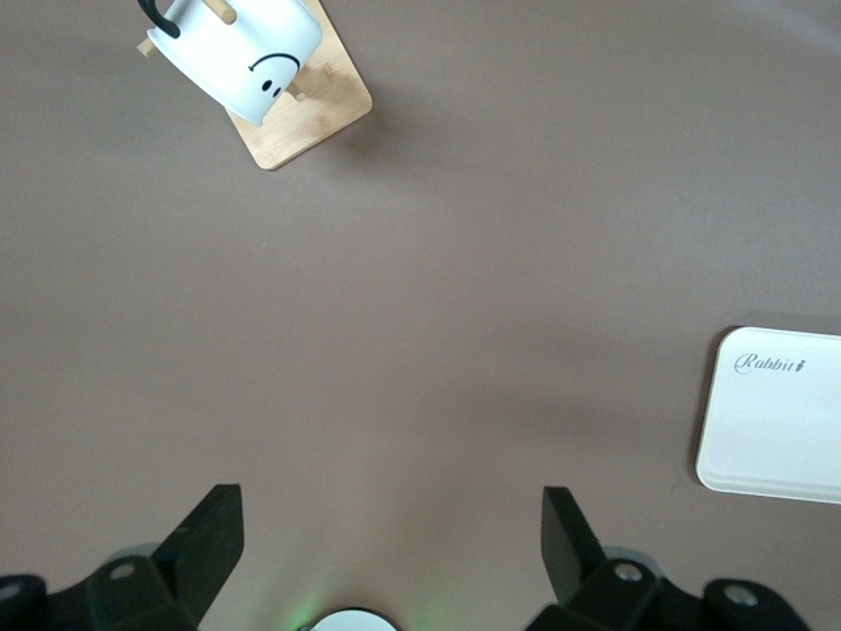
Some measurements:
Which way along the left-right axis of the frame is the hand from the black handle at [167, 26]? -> Right
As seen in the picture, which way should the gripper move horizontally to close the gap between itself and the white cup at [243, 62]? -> Left
